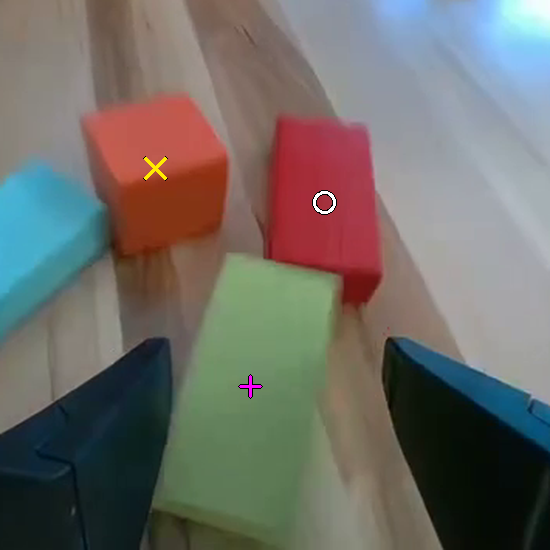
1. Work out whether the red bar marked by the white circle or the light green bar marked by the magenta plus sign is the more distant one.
The red bar.
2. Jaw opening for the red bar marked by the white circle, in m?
About 0.031 m.
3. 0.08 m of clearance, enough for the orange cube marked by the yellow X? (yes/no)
Yes.
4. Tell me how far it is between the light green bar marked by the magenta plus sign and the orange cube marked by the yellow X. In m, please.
About 0.058 m.
